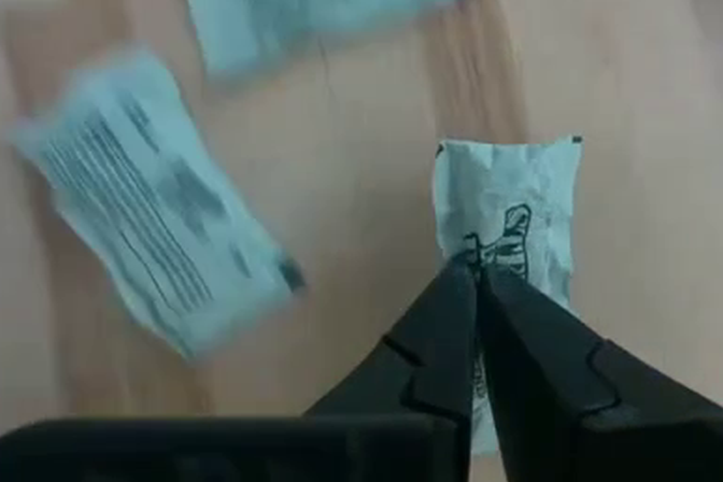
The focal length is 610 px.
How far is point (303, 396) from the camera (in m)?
0.117
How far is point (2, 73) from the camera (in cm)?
11.7
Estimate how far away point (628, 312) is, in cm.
12.8
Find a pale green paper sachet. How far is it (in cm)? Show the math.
Pixel: (146, 197)
Endpoints: (73, 79), (236, 329)
Size in the image = √((236 - 73)² + (329 - 79)²) = 298 px
Physical size ≈ 5.8 cm
Distance from the camera = focal length × physical size / size in the image = 610 × 5.8 / 298 = 11.9 cm
